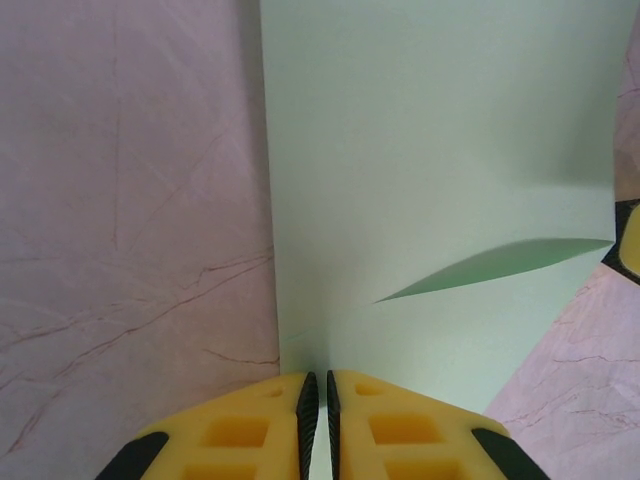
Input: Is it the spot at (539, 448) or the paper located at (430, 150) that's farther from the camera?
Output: the spot at (539, 448)
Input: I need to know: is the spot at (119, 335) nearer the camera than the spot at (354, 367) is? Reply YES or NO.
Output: YES
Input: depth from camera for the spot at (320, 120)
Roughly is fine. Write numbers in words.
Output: seven centimetres
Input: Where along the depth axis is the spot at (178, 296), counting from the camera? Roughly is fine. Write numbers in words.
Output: seven centimetres
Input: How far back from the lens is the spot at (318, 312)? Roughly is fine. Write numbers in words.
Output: nine centimetres
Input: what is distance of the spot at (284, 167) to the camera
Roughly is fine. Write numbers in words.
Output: seven centimetres
